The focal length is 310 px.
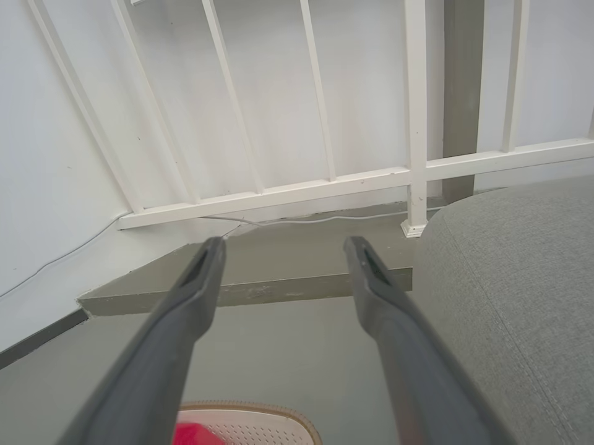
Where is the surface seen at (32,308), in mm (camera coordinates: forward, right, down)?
(789, -755, 248)

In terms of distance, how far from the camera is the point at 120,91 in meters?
0.795

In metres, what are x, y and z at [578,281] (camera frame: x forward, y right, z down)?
(0.262, 0.238, 0.050)

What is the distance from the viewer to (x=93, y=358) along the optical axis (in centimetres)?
74.7

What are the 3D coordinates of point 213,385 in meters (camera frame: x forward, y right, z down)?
(0.622, -0.176, 0.345)

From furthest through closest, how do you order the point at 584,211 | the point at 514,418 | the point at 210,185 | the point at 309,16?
the point at 210,185
the point at 309,16
the point at 584,211
the point at 514,418

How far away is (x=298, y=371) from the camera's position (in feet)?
2.025

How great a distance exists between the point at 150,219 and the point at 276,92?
538mm

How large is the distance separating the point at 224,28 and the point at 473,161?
744 mm

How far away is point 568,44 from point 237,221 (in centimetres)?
104.7

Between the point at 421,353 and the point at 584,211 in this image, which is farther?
the point at 584,211

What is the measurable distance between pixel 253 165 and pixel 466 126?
0.608 m

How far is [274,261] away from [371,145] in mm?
484

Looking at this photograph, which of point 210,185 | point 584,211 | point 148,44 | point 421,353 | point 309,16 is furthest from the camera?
point 210,185

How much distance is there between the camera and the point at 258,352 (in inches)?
26.58

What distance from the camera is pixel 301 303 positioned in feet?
2.564

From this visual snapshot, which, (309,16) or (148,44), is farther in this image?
(148,44)

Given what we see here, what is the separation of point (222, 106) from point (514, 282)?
87.6 cm

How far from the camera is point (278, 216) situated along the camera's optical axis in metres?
1.071

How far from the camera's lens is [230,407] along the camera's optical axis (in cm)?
43.6

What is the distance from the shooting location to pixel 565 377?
0.214 meters

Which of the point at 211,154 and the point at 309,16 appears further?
the point at 211,154

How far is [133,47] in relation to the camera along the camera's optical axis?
63.2 centimetres
